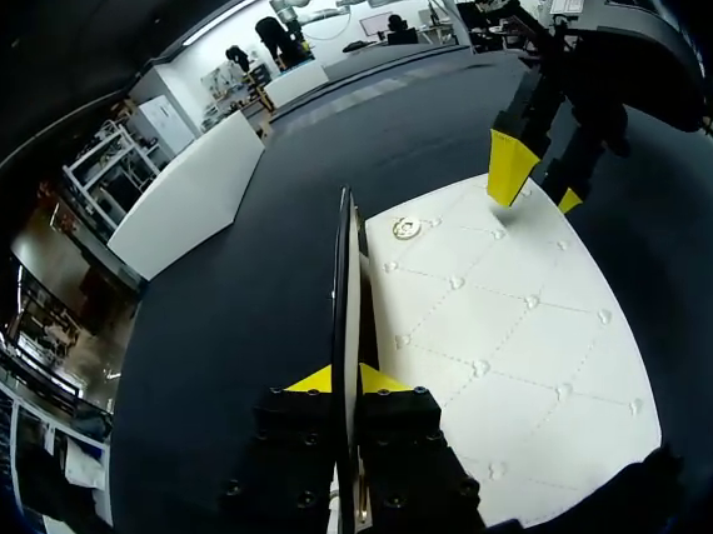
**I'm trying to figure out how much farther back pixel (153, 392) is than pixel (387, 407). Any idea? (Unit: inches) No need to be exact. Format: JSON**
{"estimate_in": 7}

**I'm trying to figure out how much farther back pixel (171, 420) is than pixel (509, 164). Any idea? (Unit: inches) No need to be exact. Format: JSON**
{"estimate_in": 3}

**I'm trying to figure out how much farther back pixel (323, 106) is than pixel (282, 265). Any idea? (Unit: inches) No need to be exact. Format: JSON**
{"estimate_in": 18}

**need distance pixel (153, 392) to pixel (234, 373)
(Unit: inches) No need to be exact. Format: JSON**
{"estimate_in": 7}

